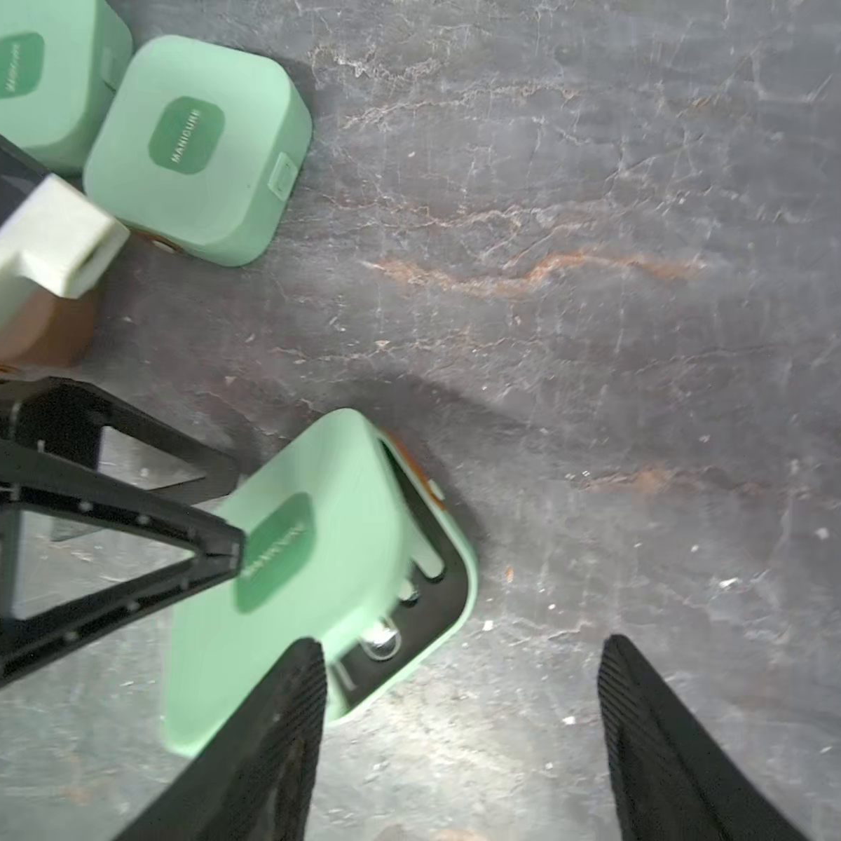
Q1. Which way, and how far, should the hand shift sideways to be centered on the black insert at pixel 446,584? I need it in m. Return JSON. Use signs: + is right.
A1. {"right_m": -0.010}

Q2. How far forward, along the gripper's axis, is the black insert at pixel 446,584 from the tips of the jaws? I need it in m. Return JSON.
A2. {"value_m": 0.106}

